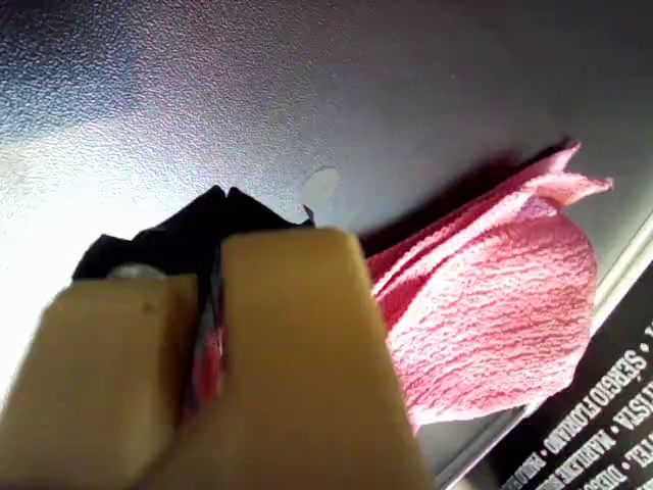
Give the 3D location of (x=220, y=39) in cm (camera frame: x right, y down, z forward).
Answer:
(-1.5, -3.6, 9.1)

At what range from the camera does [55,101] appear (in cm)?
8.4

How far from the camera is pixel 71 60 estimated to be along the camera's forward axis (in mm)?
81

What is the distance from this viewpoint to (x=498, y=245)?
0.194 meters

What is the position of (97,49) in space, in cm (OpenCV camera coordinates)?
(-3.2, -3.1, 8.2)

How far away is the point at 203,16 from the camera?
87 millimetres

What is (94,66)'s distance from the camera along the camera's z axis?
0.083m

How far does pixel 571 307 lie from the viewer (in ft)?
0.705

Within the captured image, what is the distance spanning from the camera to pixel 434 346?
0.207m

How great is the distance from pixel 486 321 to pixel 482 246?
3.6cm

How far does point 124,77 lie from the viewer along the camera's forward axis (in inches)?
3.41

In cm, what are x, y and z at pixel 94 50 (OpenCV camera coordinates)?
(-3.2, -3.1, 8.1)

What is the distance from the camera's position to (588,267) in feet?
0.688
